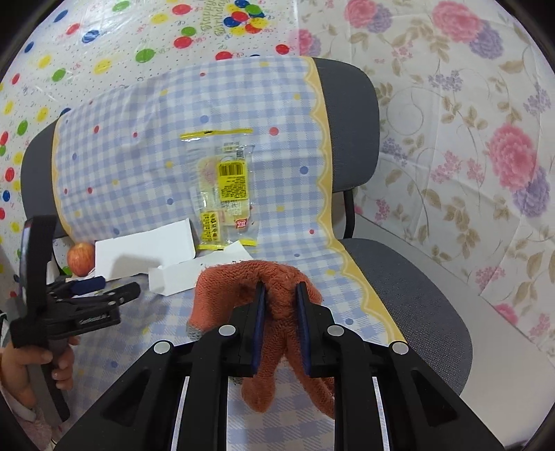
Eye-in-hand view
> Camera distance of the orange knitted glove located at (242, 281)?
Looks like 12 centimeters.
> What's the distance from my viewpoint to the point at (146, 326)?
Depth: 21 centimeters.
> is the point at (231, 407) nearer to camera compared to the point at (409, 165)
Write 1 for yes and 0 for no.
1
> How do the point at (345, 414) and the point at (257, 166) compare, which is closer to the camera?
The point at (345, 414) is nearer the lens.
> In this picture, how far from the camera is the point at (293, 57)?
Roughly 30 centimeters.
